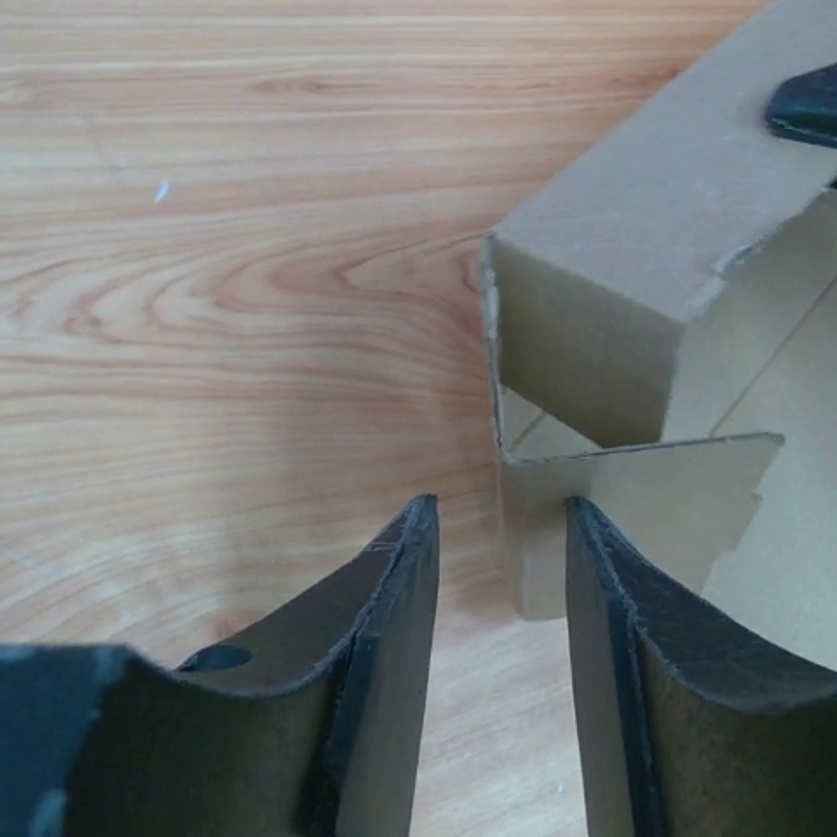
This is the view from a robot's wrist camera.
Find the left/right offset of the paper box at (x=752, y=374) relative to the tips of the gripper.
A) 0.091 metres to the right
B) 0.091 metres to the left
A) 0.091 metres to the right
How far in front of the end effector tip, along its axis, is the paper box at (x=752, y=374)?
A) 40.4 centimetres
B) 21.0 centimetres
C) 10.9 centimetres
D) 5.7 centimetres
C) 10.9 centimetres
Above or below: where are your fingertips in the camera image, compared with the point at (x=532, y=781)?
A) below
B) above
B) above
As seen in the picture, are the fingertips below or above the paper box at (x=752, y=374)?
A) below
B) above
A) below
